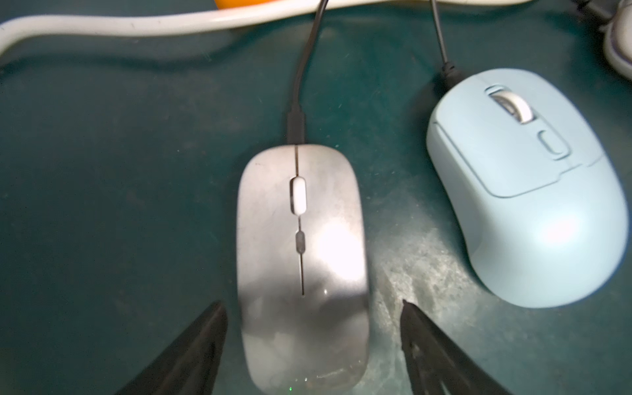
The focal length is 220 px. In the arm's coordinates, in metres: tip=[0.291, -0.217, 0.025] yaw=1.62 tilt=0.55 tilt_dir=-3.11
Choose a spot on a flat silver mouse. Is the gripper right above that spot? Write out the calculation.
Flat silver mouse: at (300, 255)
Spot straight below the gripper: (312, 316)
Error right in the image ≈ -0.005 m
Error up in the image ≈ 0.025 m
Image right, in the arm's axes = (cos(yaw), sin(yaw)) = (cos(1.62), sin(1.62)) = (-0.049, 0.999)
Image up, in the arm's axes = (-sin(yaw), cos(yaw)) = (-0.999, -0.049)
Move = error right × image right + error up × image up = -0.005 × (-0.049, 0.999) + 0.025 × (-0.999, -0.049) = (-0.025, -0.006) m
Goal = tip + move = (0.291, -0.217) + (-0.025, -0.006) = (0.266, -0.223) m
Distance to move = √((-0.025)² + (-0.006)²) = 0.026 m
Lined up (within 0.02 m)? 0.026 ≥ 0.02, so no
